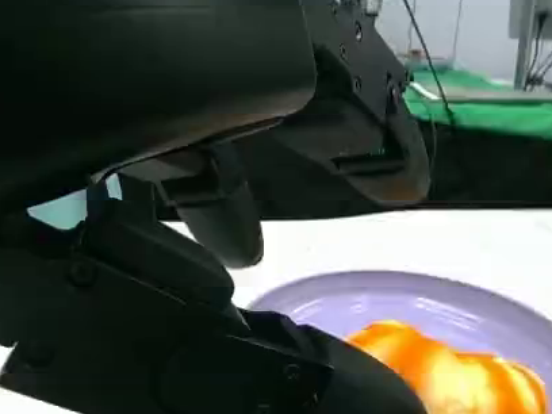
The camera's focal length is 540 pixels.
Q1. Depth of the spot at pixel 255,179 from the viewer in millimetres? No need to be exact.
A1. Roughly 844mm.

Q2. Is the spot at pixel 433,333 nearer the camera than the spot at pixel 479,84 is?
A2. Yes.

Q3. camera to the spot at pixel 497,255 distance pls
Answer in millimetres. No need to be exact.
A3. Roughly 487mm.

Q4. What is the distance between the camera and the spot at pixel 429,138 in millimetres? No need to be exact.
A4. Roughly 868mm.

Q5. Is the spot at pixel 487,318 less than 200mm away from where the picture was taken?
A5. No.

